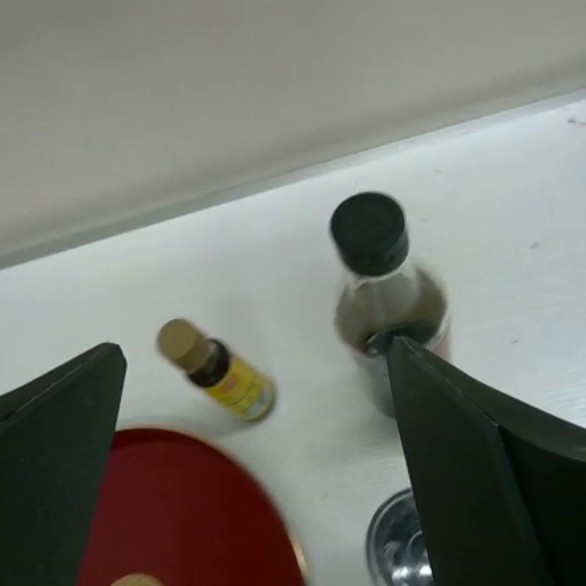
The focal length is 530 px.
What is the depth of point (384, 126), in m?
0.537
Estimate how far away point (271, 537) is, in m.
0.400
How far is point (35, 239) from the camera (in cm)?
63.3
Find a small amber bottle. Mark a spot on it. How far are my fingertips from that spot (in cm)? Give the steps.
Where the fingertips would meet: pixel (254, 352), depth ≈ 14.9 cm
Small amber bottle: pixel (214, 370), depth ≈ 35.5 cm
Forward = object depth - fingertip depth = 35.5 - 14.9 = 20.6 cm
Right of the fingertips ≈ -3.4 cm
Down from the fingertips ≈ 3.8 cm
Total distance = √(forward² + right² + down²) = √(20.6² + (-3.4)² + 3.8²) = 21.2 cm
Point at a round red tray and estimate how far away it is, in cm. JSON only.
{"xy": [188, 526], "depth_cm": 42.4}
